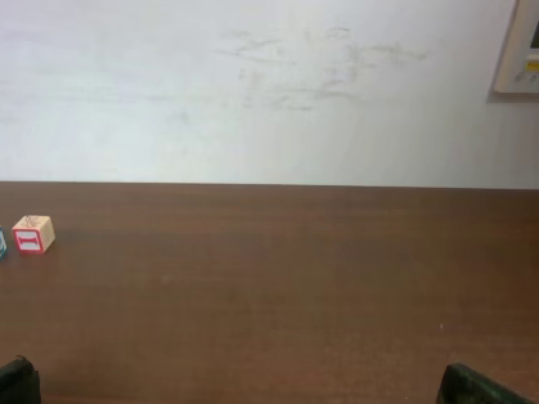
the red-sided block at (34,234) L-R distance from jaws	8.7 in left.
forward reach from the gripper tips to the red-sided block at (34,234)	13.1 in.
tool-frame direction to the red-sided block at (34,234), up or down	Down.
